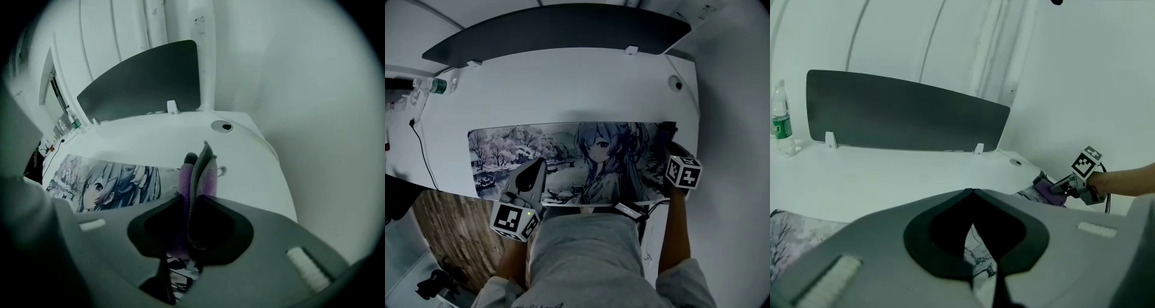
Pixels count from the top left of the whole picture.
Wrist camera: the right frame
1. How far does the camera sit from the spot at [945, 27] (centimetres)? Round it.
33 cm
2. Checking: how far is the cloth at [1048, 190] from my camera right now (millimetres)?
366 mm
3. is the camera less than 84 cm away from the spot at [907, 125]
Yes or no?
Yes
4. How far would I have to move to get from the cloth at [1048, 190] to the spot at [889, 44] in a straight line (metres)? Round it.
0.80 m
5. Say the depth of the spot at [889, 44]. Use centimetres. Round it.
29 cm
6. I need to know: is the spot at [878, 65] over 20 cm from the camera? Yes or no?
Yes
